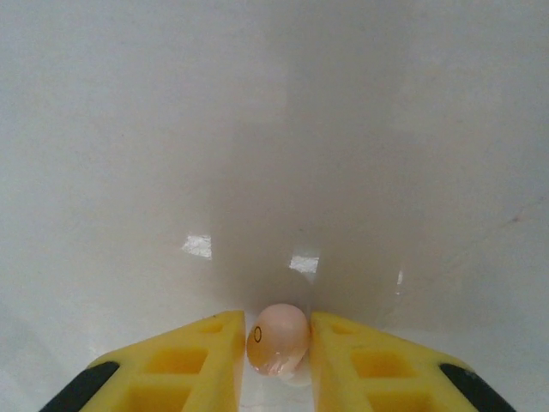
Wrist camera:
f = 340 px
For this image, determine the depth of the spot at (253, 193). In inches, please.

Approximately 3.2 inches.

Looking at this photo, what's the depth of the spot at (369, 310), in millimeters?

Approximately 92 millimeters.

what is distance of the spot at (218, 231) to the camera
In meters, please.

Approximately 0.088 meters.

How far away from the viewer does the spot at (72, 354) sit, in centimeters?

Approximately 12.1 centimeters.

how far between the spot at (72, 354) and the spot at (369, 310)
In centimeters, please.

Approximately 10.6 centimeters.

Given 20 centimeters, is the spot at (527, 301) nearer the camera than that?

Yes.

